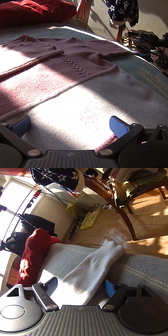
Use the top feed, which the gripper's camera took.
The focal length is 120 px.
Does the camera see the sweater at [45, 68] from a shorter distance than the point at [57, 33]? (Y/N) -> Y
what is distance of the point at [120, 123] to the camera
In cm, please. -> 11.6
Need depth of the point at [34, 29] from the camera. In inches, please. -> 20.5
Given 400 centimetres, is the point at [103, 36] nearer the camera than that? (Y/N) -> Y
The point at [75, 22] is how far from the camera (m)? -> 1.954
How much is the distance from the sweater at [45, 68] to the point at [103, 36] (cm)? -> 164.1
